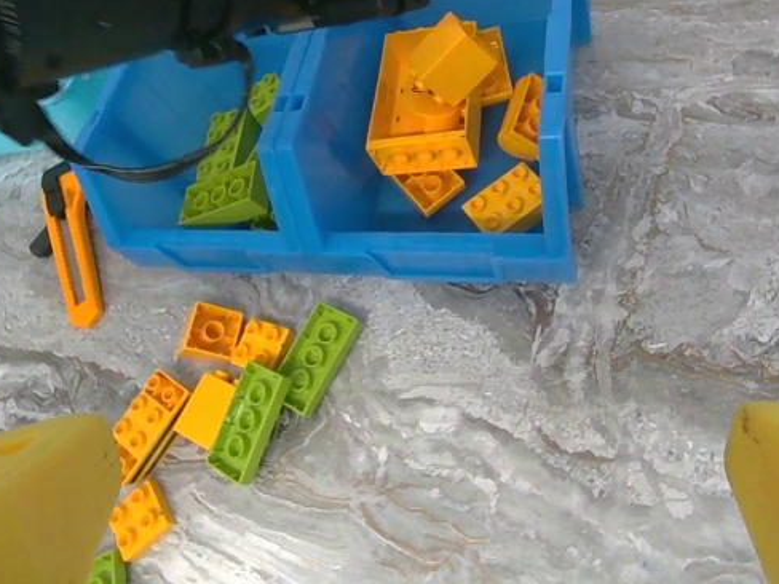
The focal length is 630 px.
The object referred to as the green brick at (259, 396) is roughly 2.5 in long.
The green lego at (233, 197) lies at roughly 16.7 in from the camera.
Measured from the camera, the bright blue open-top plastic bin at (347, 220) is 15.3 in away.
